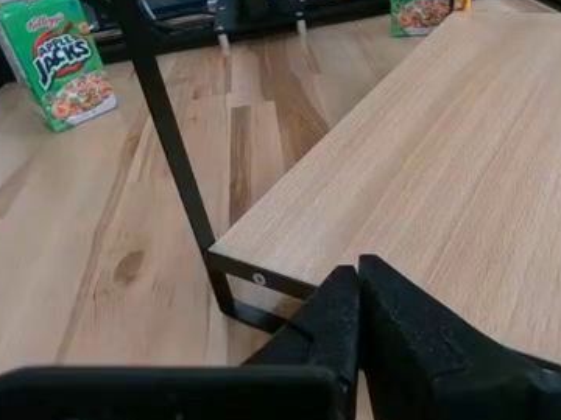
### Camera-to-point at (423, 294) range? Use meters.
Approximately 0.083 m.

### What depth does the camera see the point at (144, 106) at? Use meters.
Somewhere near 0.557 m.

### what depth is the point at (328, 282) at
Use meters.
It's roughly 0.090 m from the lens.

